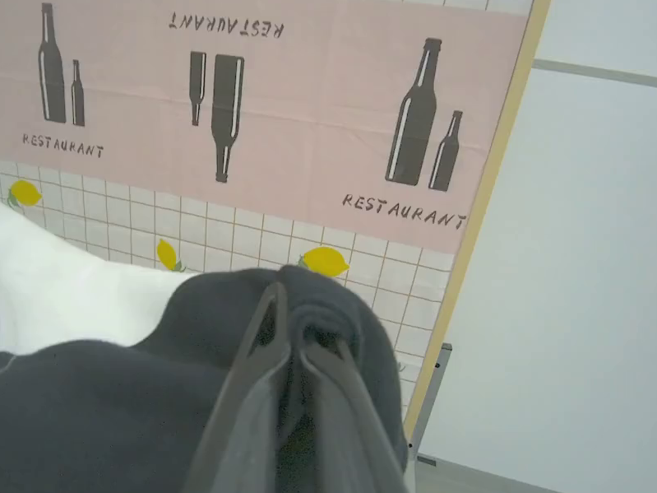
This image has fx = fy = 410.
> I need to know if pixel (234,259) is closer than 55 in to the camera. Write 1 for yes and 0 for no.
1
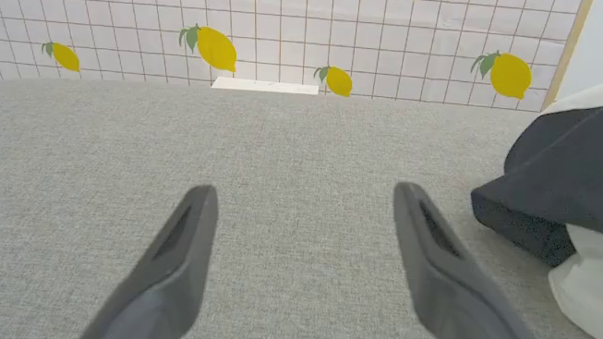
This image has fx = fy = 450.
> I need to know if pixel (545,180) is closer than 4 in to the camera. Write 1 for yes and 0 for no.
0
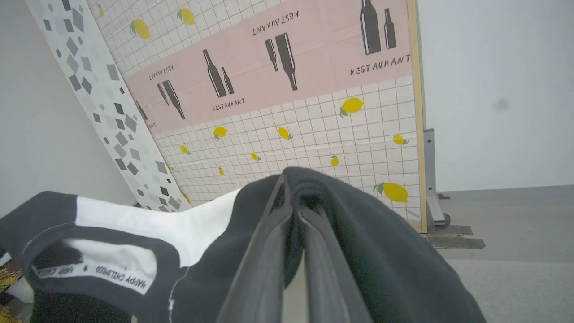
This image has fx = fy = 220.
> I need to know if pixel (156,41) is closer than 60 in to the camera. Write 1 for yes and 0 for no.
1
